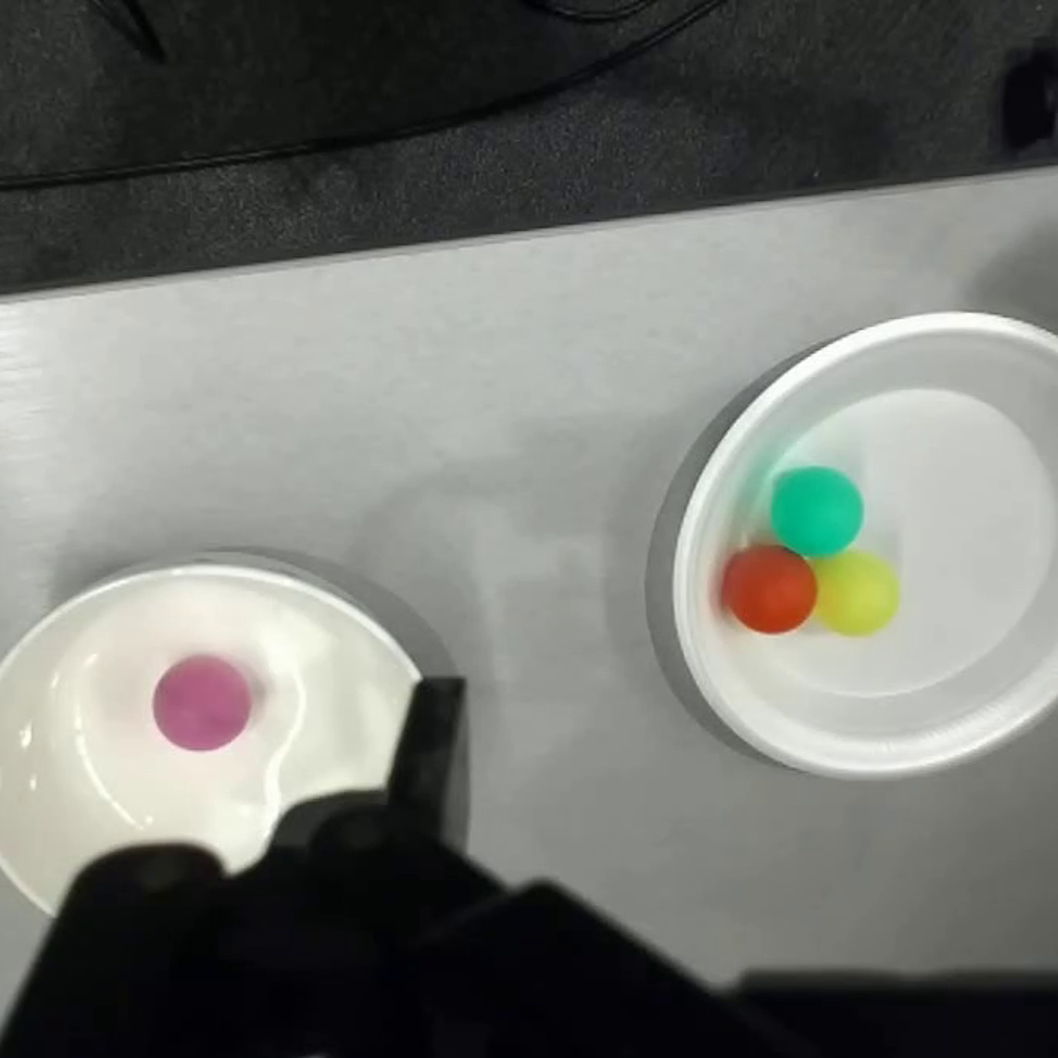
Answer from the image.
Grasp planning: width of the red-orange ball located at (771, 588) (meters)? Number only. 0.042
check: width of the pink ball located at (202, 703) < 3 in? Yep.
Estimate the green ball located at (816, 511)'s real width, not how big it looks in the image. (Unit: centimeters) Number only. 4.0
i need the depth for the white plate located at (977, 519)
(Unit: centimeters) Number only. 53.6
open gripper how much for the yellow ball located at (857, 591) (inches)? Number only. 1.4
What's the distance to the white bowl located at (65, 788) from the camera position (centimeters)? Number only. 47.3
